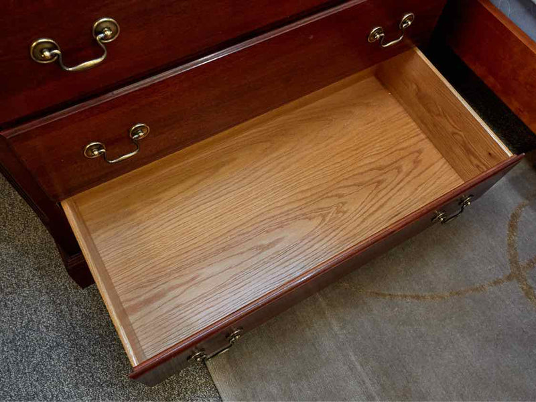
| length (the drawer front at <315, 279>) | 0.75 metres |
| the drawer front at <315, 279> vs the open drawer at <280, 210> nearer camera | the drawer front |
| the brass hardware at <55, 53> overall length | 0.13 metres |
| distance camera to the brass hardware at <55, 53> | 1.08 metres |
